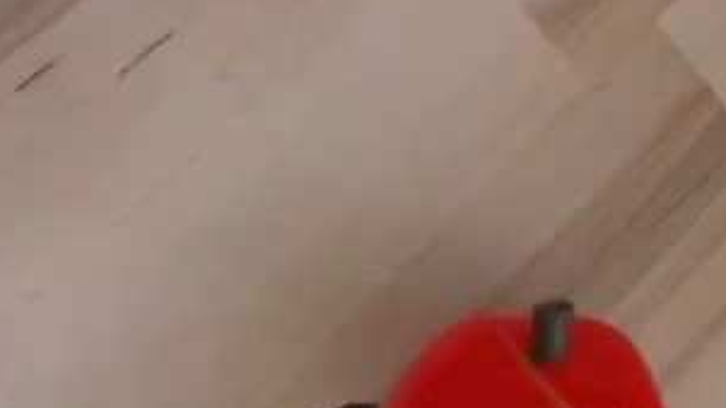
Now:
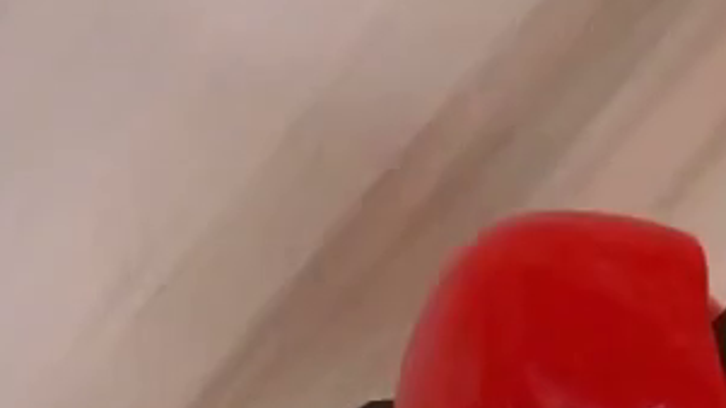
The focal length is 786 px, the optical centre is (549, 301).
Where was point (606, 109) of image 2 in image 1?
[649, 278]
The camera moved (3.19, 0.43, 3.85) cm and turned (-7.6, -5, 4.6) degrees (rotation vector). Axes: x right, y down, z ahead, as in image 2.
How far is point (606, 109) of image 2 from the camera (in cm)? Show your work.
In image 1: (649, 278)
Lens distortion: small
Without the rotation = (649, 278) rotated by (7.6, 5, -4.6) degrees = (715, 160)
Disparity in x = 715 - 606 = 109 px
Pixels from centre = 715 - 549 = 166 px
Depth = (focal length * move right - pixels from centre * move ahead) / disparity = (786 * 3.19 - 166 * 3.85) / 109 = (2507.34 - 639.1) / 109 = 1868.24 / 109 = 17.1 cm
